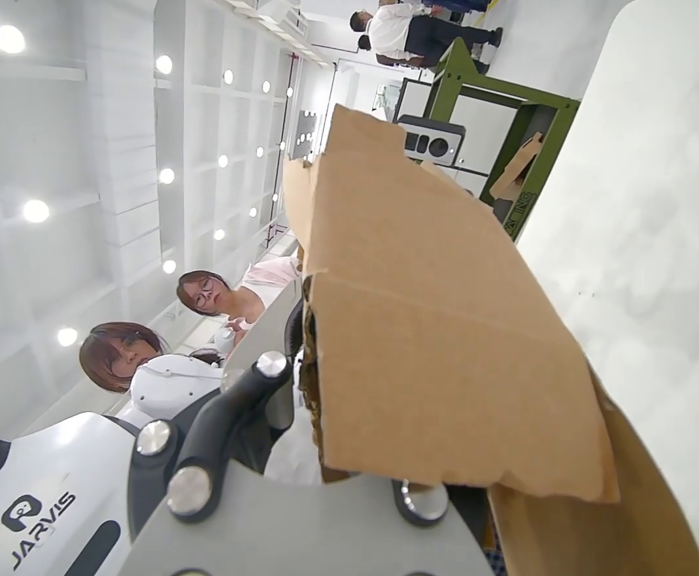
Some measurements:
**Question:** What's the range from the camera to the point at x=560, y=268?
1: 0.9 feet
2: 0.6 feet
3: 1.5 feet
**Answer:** 3

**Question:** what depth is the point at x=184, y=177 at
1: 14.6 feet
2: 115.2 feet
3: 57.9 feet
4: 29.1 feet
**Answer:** 1

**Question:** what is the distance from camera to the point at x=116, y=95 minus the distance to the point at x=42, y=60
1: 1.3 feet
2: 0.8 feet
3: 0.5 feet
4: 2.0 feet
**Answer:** 4

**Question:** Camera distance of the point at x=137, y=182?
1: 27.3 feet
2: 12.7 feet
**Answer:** 2

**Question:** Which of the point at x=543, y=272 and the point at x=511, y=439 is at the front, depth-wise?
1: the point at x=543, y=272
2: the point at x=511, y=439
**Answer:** 2

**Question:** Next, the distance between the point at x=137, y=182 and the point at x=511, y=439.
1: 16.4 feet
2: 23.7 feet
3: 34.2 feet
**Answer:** 1

